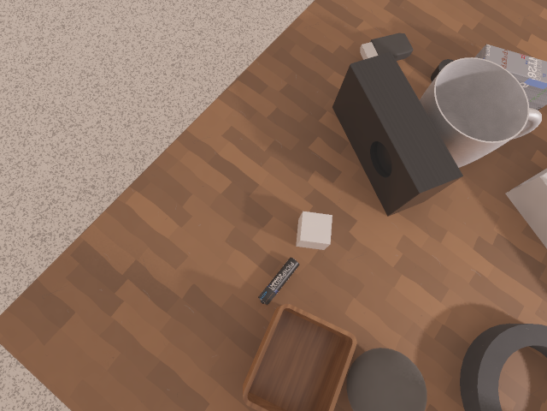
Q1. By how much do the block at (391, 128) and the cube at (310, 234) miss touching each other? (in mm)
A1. Approx. 57 mm.

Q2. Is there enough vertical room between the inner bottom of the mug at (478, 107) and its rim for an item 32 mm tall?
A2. Yes.

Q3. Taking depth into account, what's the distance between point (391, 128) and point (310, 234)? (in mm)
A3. Approx. 108 mm.

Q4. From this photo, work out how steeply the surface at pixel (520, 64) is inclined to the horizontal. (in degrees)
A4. Approx. 0°.

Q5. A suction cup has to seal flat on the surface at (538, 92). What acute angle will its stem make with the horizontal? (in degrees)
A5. Approx. 0°.

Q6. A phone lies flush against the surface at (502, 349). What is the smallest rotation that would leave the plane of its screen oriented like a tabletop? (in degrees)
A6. Approx. 0°.

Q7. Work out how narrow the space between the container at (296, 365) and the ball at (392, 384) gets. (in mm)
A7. Approx. 5 mm.

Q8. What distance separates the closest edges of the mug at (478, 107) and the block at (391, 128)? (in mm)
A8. Approx. 7 mm.

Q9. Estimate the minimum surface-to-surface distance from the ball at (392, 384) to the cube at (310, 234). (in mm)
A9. Approx. 86 mm.

